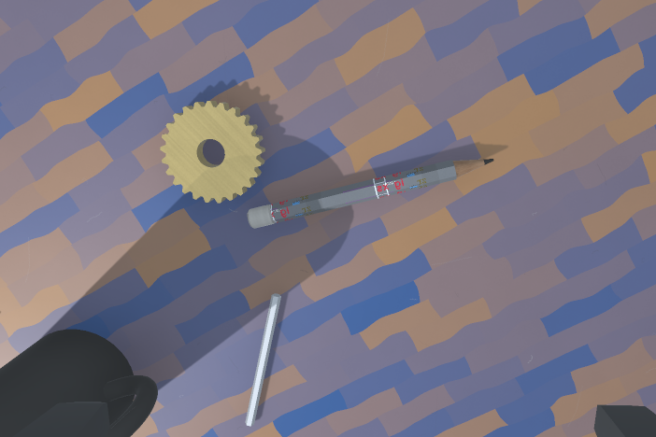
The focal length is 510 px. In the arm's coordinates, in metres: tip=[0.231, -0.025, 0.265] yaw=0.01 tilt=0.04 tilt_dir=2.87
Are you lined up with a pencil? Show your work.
Pencil: pixel (362, 191)
Spot straight below the gripper: (369, 203)
Gap right in the picture ≈ -0.004 m
Gap up in the picture ≈ 0.008 m
Picture right, in the arm's axes = (cos(yaw), sin(yaw)) = (cos(0.01), sin(0.01)) = (1.000, 0.010)
Picture up, in the arm's axes = (-sin(yaw), cos(yaw)) = (-0.010, 1.000)
Move = gap right * picture right + gap up * picture up = -0.004 * (1.000, 0.010) + 0.008 * (-0.010, 1.000) = (-0.004, 0.008) m
Goal = tip + move = (0.231, -0.025) + (-0.004, 0.008) = (0.227, -0.017) m
Distance to move = sqrt((-0.004)^2 + 0.008^2) = 0.009 m
Lined up (within 0.02 m)? 0.009 < 0.02, so yes
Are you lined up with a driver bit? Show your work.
Driver bit: pixel (263, 359)
Spot straight below the gripper: (369, 203)
Gap right in the picture ≈ -0.058 m
Gap up in the picture ≈ -0.089 m
Picture right, in the arm's axes = (cos(yaw), sin(yaw)) = (cos(0.01), sin(0.01)) = (1.000, 0.010)
Picture up, in the arm's axes = (-sin(yaw), cos(yaw)) = (-0.010, 1.000)
Move = gap right * picture right + gap up * picture up = -0.058 * (1.000, 0.010) + (-0.089) * (-0.010, 1.000) = (-0.057, -0.090) m
Goal = tip + move = (0.231, -0.025) + (-0.057, -0.090) = (0.174, -0.115) m
Distance to move = sqrt((-0.057)^2 + (-0.090)^2) = 0.107 m
Lined up (within 0.02 m)? 0.107 >= 0.02, so no
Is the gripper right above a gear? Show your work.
Gear: pixel (192, 159)
Spot straight below the gripper: (369, 203)
Gap right in the picture ≈ -0.090 m
Gap up in the picture ≈ 0.024 m
Picture right, in the arm's axes = (cos(yaw), sin(yaw)) = (cos(0.01), sin(0.01)) = (1.000, 0.010)
Picture up, in the arm's axes = (-sin(yaw), cos(yaw)) = (-0.010, 1.000)
Move = gap right * picture right + gap up * picture up = -0.090 * (1.000, 0.010) + 0.024 * (-0.010, 1.000) = (-0.090, 0.023) m
Goal = tip + move = (0.231, -0.025) + (-0.090, 0.023) = (0.141, -0.002) m
Distance to move = sqrt((-0.090)^2 + 0.023^2) = 0.093 m
Lined up (within 0.02 m)? 0.093 >= 0.02, so no
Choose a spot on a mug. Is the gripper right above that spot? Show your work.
Mug: pixel (59, 380)
Spot straight below the gripper: (369, 203)
Gap right in the picture ≈ -0.151 m
Gap up in the picture ≈ -0.082 m
Picture right, in the arm's axes = (cos(yaw), sin(yaw)) = (cos(0.01), sin(0.01)) = (1.000, 0.010)
Picture up, in the arm's axes = (-sin(yaw), cos(yaw)) = (-0.010, 1.000)
Move = gap right * picture right + gap up * picture up = -0.151 * (1.000, 0.010) + (-0.082) * (-0.010, 1.000) = (-0.150, -0.084) m
Goal = tip + move = (0.231, -0.025) + (-0.150, -0.084) = (0.081, -0.109) m
Distance to move = sqrt((-0.150)^2 + (-0.084)^2) = 0.172 m
Lined up (within 0.02 m)? 0.172 >= 0.02, so no
